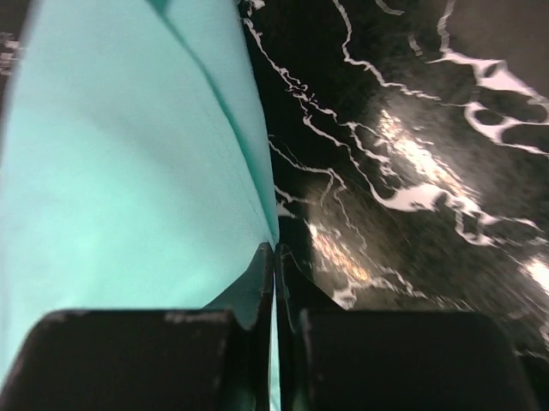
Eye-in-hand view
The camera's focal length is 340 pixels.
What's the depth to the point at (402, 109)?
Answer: Estimated at 6.1 in.
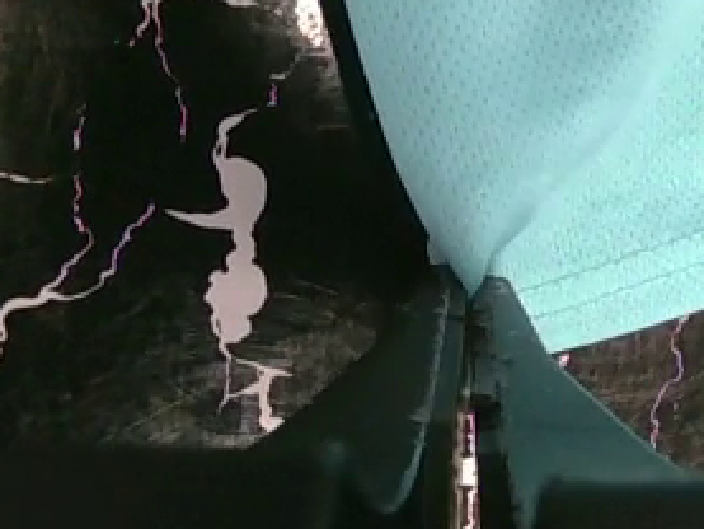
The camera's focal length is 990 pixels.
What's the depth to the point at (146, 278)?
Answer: Estimated at 5.6 in.
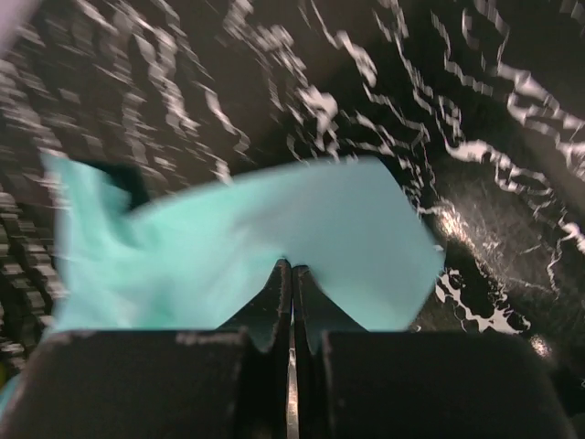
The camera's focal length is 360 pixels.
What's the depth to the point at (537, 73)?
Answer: Estimated at 10.9 in.
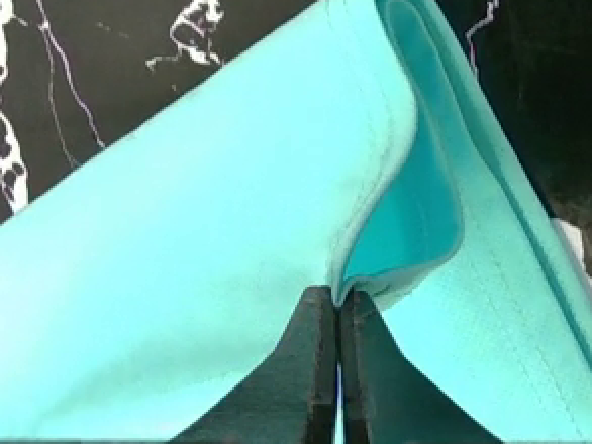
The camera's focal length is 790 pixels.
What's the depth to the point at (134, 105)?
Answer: Estimated at 9.7 in.
